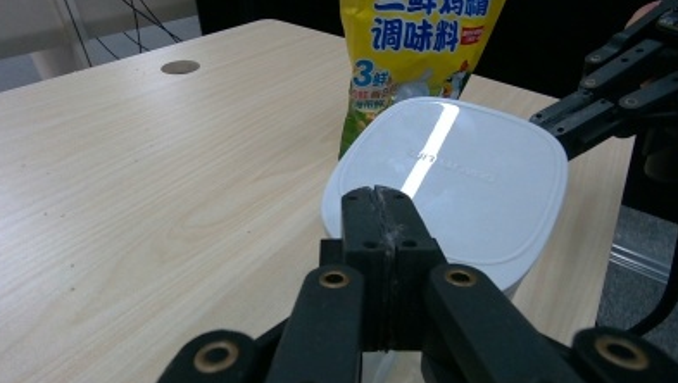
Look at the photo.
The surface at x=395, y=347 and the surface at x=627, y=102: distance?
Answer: about 19.4 cm
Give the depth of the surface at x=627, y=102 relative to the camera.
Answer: about 19.2 cm
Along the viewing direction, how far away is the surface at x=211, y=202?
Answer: about 28.9 cm
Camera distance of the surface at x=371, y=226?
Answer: about 9.0 cm
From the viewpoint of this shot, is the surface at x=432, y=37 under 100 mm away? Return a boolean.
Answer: false
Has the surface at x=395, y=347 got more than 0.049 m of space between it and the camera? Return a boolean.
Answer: true
